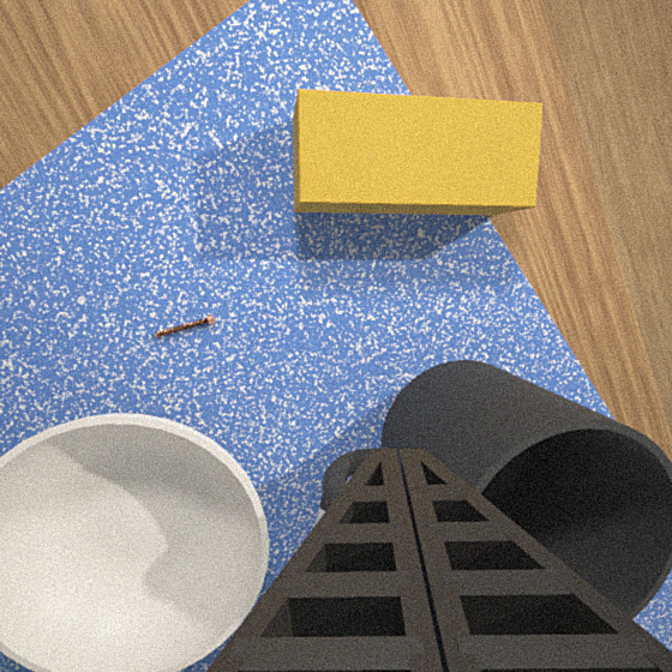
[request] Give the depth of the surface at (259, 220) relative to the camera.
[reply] roughly 20.0 cm
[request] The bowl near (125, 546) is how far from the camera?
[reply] roughly 21.1 cm
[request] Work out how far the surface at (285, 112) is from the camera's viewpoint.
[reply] roughly 19.4 cm
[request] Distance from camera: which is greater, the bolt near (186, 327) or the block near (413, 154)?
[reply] the bolt
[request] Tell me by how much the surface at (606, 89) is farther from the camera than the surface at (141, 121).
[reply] roughly 67.9 cm
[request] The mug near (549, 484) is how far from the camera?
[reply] roughly 21.8 cm
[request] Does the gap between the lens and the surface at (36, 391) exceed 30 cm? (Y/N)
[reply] N
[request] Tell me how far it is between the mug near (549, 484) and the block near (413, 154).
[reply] roughly 17.0 cm
